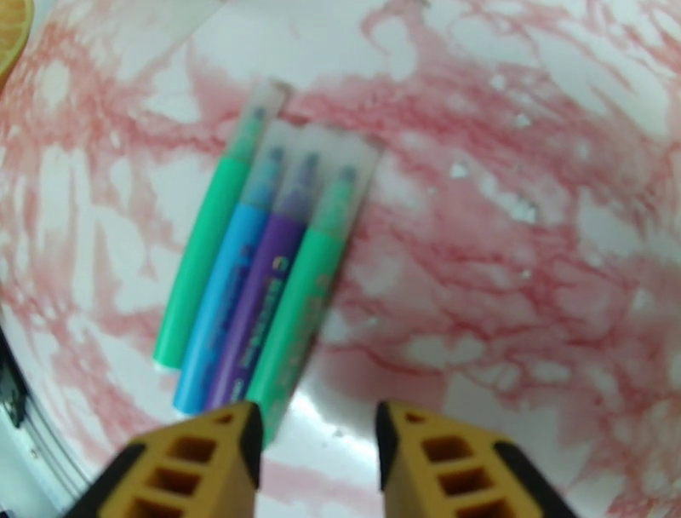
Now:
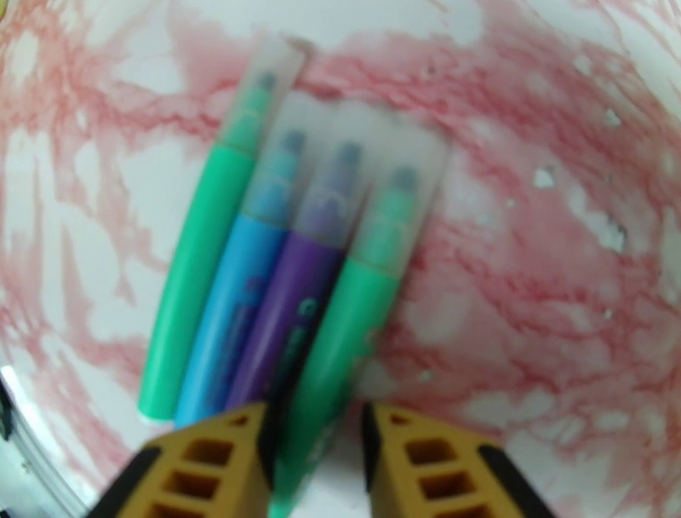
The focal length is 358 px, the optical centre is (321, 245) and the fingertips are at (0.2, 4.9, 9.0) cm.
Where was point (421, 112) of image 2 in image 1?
[365, 130]
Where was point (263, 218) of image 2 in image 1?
[253, 204]
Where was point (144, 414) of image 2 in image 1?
[158, 362]
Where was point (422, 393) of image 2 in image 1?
[371, 335]
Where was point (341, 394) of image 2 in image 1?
[306, 329]
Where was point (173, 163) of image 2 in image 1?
[191, 172]
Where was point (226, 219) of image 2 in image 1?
[228, 207]
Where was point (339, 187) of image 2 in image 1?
[302, 181]
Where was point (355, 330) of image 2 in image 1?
[312, 276]
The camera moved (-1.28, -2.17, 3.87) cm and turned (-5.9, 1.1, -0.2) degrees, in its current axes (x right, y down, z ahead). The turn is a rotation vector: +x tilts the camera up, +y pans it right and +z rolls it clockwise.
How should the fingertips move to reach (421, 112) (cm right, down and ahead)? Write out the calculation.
In image 1: (365, 130)
Lens distortion: too large to triangulate
Estimated depth ≈ 9.1 cm
Right of the camera ≈ 2.8 cm
Down from the camera ≈ -3.7 cm
From the fingertips = (right, down, depth) − fingertips = (2.8, -3.7, 9.1) − (0.2, 4.9, 9.0) = (2.6, -8.6, 0.1) cm
Between the fingers? no
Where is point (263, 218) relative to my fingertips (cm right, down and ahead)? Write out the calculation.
In image 1: (253, 204)
Lens distortion: small
Corrected for the turn = (253, 204) rotated by (5.9, -1.1, 0.2) degrees = (245, 166)
Shift in y = 166 − 218 = -52 px
Pixels from centre = 166 − 245 = -79 px
Depth = (focal length × move down − pixels from centre × move ahead) / shift = (358 × (-2.17) − (-79) × 3.87) / (-52) = (-776.86 − (-305.73)) / (-52) = -471.13 / (-52) = 9.1 cm
Right of the camera = (x − centre x) × depth / focal length = (263 − 321) × 9.1 / 358 = -1.5 cm
Down from the camera = (y − centre y) × depth / focal length = (218 − 245) × 9.1 / 358 = -0.7 cm
From the fingertips = (right, down, depth) − fingertips = (-1.5, -0.7, 9.1) − (0.2, 4.9, 9.0) = (-1.7, -5.6, 0.1) cm
Between the fingers? no
